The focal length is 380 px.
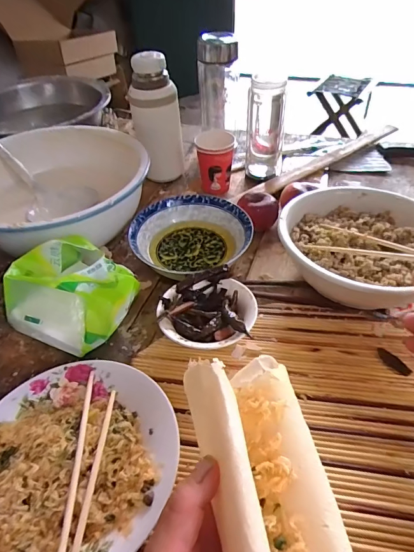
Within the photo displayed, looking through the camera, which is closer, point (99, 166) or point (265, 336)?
point (265, 336)

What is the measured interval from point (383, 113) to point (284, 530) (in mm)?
2149

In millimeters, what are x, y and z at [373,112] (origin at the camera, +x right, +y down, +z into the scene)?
(849, -832, 1952)

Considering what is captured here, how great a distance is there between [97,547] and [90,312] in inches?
8.90

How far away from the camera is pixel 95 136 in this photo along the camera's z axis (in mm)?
666

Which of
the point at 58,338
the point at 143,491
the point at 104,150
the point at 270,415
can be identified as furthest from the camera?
the point at 104,150

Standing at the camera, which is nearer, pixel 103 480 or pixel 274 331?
pixel 103 480

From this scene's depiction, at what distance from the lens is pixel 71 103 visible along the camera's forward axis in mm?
908

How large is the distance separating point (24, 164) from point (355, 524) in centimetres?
70.4

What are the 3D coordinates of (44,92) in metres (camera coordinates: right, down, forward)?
(-0.377, -0.424, 0.887)

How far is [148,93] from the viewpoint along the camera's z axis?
0.648 meters

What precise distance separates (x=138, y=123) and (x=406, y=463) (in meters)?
0.629

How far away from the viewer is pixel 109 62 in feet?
6.857

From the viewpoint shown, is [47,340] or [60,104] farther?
[60,104]

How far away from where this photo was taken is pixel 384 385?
1.316 feet

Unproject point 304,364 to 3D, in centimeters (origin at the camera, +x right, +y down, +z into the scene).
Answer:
(10.8, 9.8, 42.4)

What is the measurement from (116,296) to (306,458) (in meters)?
0.271

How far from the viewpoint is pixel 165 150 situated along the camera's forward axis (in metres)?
0.716

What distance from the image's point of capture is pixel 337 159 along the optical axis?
2.474 feet

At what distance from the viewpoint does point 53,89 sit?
0.890 meters

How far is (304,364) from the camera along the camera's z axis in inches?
16.72

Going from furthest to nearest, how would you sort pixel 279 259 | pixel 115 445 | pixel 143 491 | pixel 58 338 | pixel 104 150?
pixel 104 150, pixel 279 259, pixel 58 338, pixel 115 445, pixel 143 491

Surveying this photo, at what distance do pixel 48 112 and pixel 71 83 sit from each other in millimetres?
87
